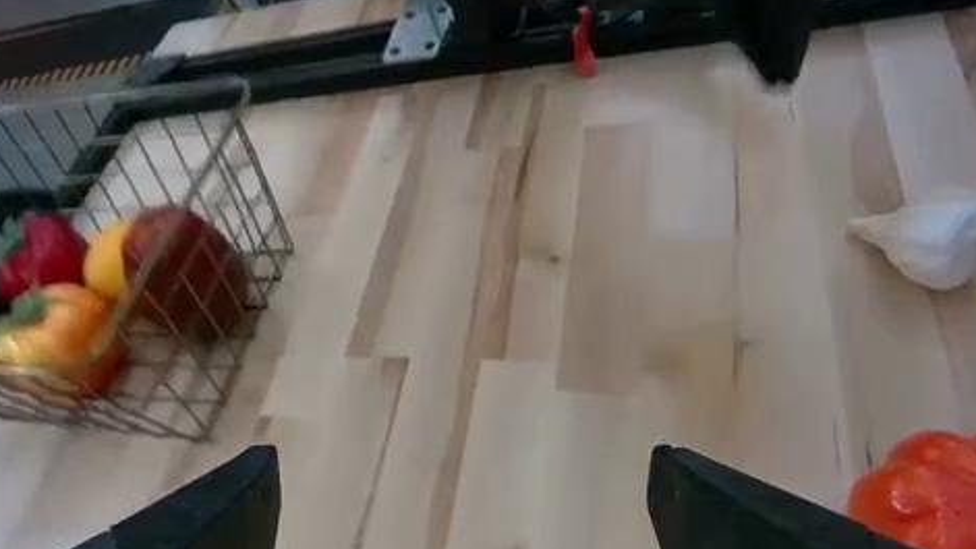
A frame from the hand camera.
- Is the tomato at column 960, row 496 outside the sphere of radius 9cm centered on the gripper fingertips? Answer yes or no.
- yes
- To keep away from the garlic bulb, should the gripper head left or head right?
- left
